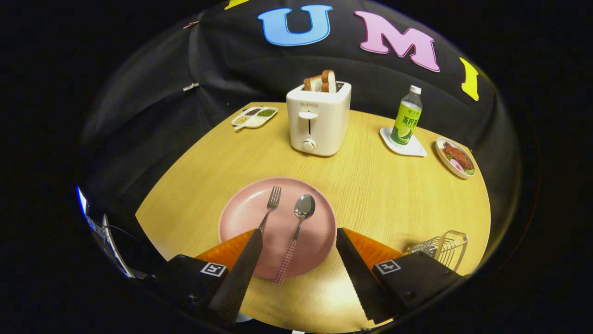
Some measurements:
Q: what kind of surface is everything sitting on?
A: It's a light wood-look tabletop.
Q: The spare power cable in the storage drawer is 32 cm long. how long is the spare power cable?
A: The spare power cable is 32 cm long.
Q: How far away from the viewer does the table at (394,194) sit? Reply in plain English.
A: It's roughly 272 mm from the lens.
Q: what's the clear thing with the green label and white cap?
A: a drink bottle
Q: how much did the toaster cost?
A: can't tell from the photo
